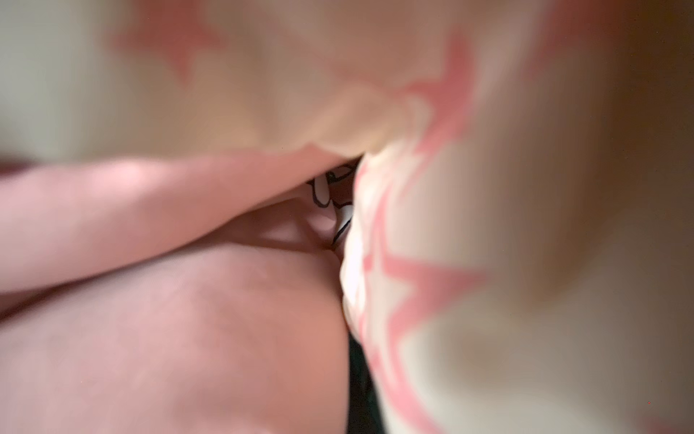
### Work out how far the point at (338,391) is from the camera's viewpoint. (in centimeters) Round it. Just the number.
12

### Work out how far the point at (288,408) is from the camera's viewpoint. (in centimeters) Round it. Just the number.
11

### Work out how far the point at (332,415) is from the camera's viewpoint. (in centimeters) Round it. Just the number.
12

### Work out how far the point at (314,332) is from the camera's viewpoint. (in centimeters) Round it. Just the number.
13

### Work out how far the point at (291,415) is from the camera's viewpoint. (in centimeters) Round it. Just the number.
11

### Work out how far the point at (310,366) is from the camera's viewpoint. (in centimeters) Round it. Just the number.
12

